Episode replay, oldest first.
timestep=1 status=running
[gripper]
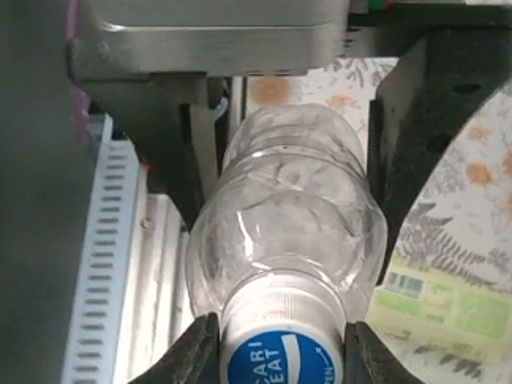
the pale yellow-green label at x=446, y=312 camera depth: 42.0 cm
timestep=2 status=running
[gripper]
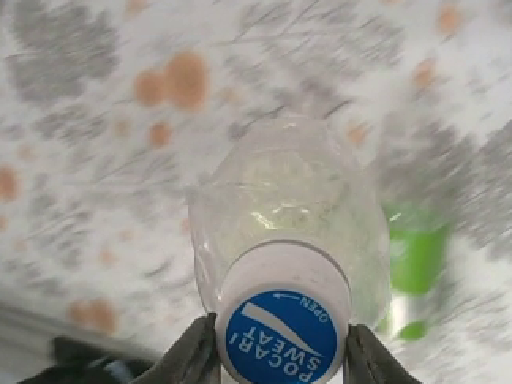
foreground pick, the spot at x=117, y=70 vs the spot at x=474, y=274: the spot at x=474, y=274
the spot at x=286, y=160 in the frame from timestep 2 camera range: 17.9 cm
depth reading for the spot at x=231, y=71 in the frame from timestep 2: 48.3 cm
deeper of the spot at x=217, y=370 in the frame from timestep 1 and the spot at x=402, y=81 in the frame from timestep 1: the spot at x=402, y=81 in the frame from timestep 1
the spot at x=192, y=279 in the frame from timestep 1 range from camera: 19.2 cm
